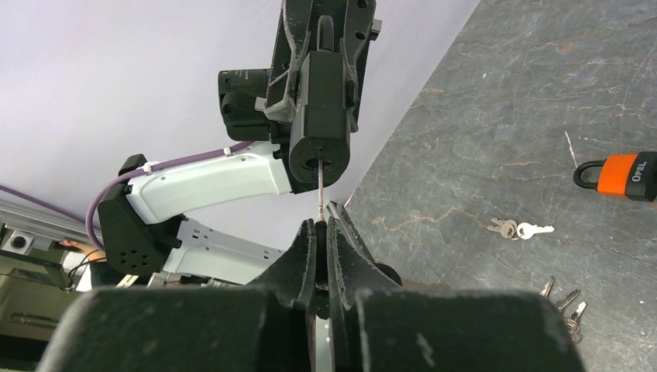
<question>How much distance lies between the black padlock at (x=321, y=108) and the key at (x=320, y=186), point to point? (in centimeters) Number only.</question>
<answer>4.0</answer>
<question>what depth is the key at (x=320, y=186) at
(in centimeters) Number only.</question>
<answer>17.3</answer>
<question>is the spot at (x=311, y=125) more distant from the lens than the spot at (x=438, y=103)
Yes or no?</question>
<answer>no</answer>
<question>Now determine: the spot at (x=605, y=254) or the black padlock at (x=321, y=108), which is farther from the camera?</question>
<answer>spot at (x=605, y=254)</answer>
